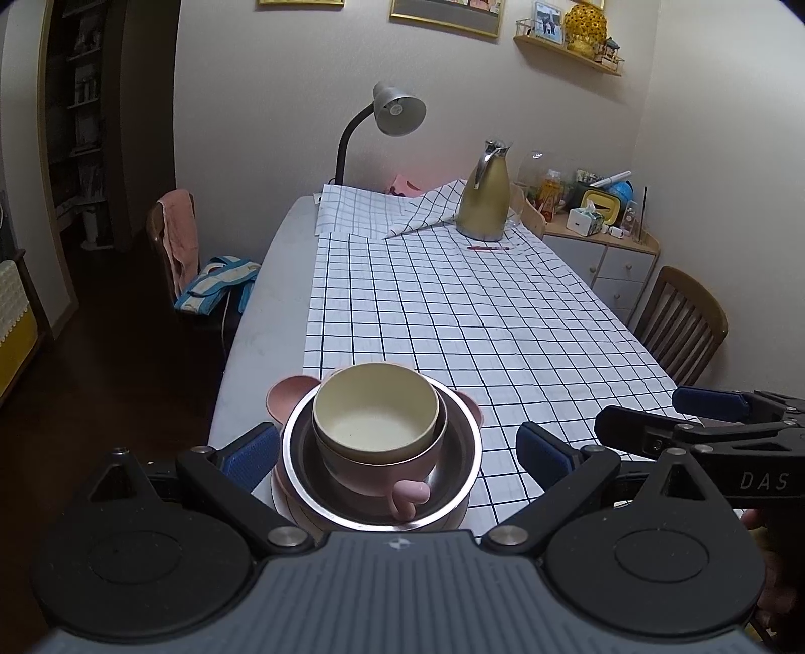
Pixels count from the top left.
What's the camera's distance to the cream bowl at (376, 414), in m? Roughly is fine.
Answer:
0.35
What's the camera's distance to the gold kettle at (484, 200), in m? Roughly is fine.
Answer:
0.98
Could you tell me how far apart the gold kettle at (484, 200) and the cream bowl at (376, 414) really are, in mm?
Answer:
818
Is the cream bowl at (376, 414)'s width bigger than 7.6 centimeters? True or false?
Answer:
True
